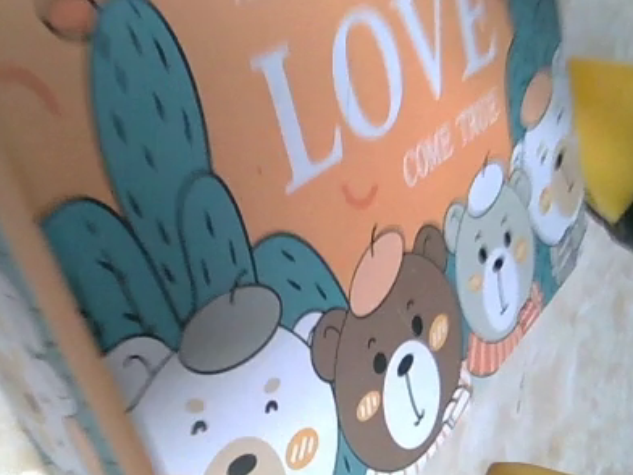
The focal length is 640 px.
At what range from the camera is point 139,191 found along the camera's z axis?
92 mm

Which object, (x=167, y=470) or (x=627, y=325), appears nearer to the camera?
(x=167, y=470)

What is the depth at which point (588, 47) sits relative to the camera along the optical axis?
0.415 meters

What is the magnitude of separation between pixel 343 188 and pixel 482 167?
0.186 feet

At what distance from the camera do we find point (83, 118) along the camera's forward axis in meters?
0.085

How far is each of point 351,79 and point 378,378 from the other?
63mm

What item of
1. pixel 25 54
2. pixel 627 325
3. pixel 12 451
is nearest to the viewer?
pixel 25 54

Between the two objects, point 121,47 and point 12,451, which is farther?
point 12,451

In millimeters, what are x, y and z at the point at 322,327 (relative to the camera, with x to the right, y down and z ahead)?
(1, 18, 125)

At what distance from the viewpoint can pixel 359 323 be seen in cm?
13.4

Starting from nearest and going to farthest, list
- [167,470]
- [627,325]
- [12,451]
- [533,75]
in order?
[167,470], [12,451], [533,75], [627,325]

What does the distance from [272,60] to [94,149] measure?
0.039 meters

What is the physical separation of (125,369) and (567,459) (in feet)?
1.344

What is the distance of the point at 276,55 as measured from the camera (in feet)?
0.367

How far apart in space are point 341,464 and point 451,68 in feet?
0.306

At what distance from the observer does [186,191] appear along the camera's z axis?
0.099 metres

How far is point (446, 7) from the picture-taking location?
0.153m

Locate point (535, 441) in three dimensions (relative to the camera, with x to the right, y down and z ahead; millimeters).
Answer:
(128, 121, 390)

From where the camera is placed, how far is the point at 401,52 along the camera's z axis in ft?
0.460

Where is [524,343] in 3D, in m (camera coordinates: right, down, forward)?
(0.115, 0.059, 0.370)

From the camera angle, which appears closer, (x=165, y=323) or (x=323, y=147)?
(x=165, y=323)

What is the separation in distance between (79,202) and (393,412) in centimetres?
8.9

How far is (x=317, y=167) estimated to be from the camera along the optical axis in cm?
12.2
